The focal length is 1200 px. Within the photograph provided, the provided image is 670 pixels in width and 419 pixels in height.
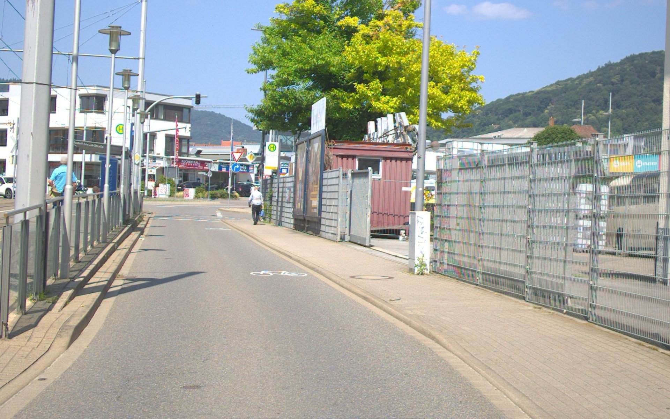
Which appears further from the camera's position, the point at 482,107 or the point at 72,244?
the point at 482,107

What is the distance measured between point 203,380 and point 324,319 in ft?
15.2

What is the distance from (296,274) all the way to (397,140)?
24789 millimetres

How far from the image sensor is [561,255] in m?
14.9

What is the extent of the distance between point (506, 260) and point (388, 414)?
9.44 metres

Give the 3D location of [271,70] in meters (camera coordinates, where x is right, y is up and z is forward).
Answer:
(-2.87, 6.28, 56.05)

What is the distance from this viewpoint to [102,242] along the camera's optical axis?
2247cm

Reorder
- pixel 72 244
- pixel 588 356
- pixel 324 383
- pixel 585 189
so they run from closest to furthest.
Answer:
pixel 324 383 → pixel 588 356 → pixel 585 189 → pixel 72 244

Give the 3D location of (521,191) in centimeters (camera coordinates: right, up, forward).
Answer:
(265, 19, 1679)

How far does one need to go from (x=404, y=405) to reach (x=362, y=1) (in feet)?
157

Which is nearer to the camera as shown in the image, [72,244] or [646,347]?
[646,347]

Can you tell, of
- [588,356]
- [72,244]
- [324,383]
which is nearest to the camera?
[324,383]

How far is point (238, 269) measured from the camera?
21.8 metres

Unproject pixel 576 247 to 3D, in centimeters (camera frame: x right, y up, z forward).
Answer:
(292, -50, 1433)

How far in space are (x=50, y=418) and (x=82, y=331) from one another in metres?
3.72

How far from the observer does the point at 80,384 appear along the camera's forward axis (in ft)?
29.6

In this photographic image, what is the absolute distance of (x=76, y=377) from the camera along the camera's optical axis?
9366 millimetres

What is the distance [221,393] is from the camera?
8737mm

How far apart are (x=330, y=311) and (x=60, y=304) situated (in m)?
3.45

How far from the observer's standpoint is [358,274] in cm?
2046

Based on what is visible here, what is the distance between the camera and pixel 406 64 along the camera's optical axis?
165ft

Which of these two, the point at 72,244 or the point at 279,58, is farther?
the point at 279,58

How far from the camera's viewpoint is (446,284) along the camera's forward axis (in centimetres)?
1872
